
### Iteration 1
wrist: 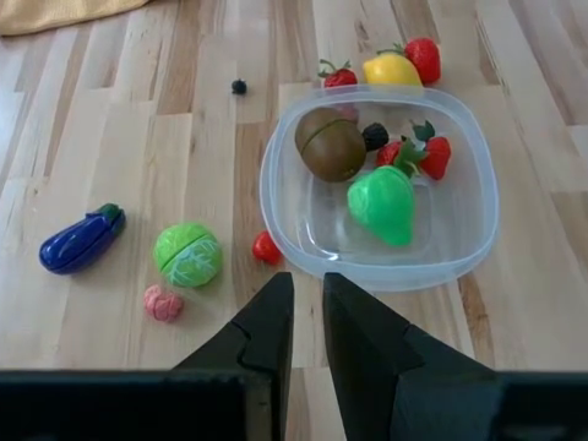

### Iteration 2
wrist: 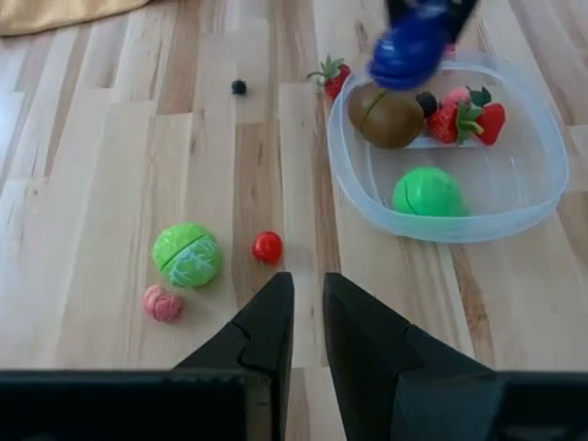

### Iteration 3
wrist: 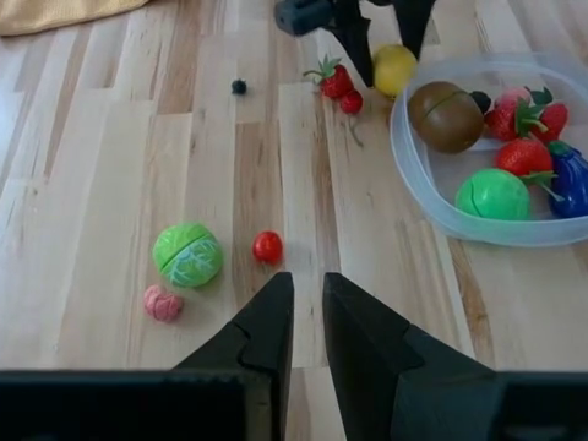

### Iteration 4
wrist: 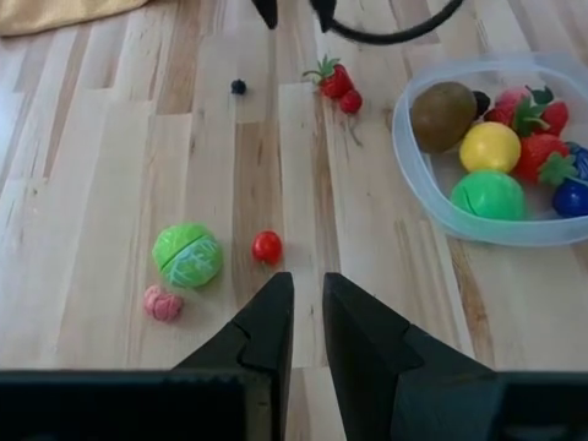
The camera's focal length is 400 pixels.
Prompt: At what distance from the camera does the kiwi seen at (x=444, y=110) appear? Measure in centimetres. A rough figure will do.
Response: 32

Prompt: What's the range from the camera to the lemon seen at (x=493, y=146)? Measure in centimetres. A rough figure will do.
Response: 32

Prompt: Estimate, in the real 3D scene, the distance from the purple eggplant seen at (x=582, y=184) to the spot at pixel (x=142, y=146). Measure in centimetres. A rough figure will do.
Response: 37

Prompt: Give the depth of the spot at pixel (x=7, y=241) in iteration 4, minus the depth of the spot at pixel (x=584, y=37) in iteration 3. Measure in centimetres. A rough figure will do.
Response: -9

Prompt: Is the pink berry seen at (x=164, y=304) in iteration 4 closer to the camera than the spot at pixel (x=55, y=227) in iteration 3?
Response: yes

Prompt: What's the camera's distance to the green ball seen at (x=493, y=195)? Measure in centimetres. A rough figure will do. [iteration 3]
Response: 28

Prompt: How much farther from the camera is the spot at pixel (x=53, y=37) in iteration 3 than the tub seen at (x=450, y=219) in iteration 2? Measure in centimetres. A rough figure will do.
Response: 15

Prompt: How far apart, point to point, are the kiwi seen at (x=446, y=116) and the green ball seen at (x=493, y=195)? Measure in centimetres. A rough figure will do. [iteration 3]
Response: 8

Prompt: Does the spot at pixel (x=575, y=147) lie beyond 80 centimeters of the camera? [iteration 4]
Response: no

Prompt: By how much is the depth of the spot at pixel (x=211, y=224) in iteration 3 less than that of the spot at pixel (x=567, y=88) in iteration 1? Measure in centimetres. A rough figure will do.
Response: 6

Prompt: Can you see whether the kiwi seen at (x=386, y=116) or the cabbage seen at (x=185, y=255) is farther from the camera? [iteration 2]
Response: kiwi

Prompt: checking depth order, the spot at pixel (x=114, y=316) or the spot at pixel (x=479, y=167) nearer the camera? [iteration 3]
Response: spot at pixel (x=114, y=316)

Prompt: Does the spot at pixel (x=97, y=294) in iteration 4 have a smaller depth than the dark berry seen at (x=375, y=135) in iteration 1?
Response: yes

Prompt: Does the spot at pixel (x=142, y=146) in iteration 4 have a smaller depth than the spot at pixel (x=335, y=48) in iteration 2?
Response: yes

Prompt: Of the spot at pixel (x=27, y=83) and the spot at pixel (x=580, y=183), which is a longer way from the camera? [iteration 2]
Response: spot at pixel (x=27, y=83)

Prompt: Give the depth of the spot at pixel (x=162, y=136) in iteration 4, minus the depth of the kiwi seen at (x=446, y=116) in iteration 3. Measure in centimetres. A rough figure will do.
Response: 5

